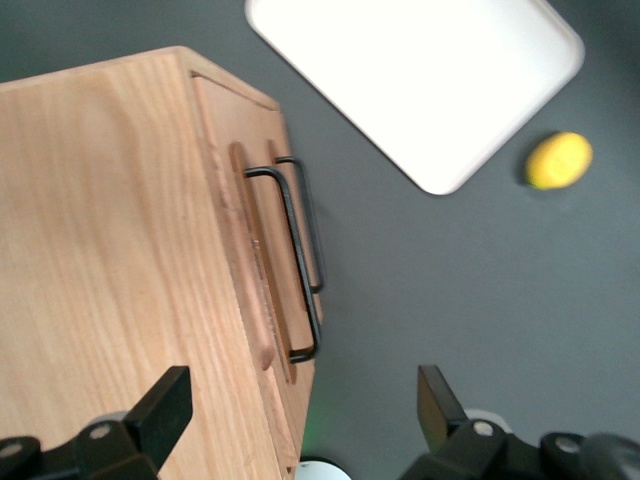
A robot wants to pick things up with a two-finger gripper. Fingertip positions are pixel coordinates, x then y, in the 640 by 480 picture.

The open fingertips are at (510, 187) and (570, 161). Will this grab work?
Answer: No

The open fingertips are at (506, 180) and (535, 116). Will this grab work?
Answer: No

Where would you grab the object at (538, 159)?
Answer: [[534, 137], [575, 182]]

